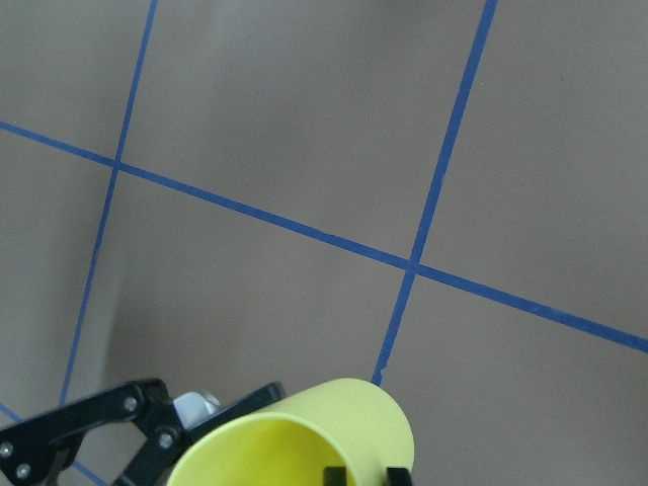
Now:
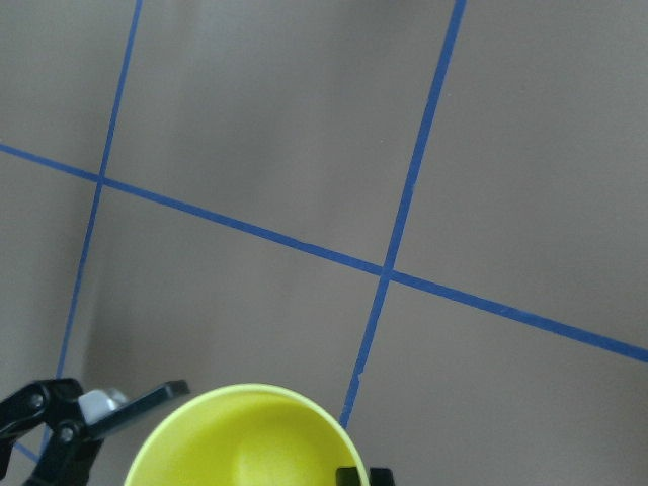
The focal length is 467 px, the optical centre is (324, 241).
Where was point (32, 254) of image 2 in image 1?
[45, 239]
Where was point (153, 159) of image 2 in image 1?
[172, 144]
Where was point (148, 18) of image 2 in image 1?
out of view
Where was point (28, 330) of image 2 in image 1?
[40, 316]
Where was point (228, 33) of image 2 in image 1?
out of view
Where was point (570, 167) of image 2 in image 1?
out of view
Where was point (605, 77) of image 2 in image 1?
out of view
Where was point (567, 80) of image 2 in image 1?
out of view
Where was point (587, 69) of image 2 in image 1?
out of view
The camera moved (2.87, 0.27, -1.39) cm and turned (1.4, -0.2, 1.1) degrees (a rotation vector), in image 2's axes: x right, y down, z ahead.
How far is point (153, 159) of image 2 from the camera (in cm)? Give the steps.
Match in image 1: (172, 144)
Lens distortion: small
Without the rotation = (172, 144) rotated by (-1.4, 0.2, -1.1) degrees = (173, 159)
Parallax in x = 173 - 153 = 20 px
Pixels from centre = 173 - 324 = -151 px
Depth = (focal length * move right - pixels from centre * move ahead) / parallax = (467 * 2.87 - (-151) * (-1.39)) / 20 = (1340.29 - 209.89) / 20 = 1130.4 / 20 = 56.5 cm
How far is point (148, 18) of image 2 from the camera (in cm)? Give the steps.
Match in image 1: out of view, so can't triangulate
Estimated depth ≈ 58.6 cm
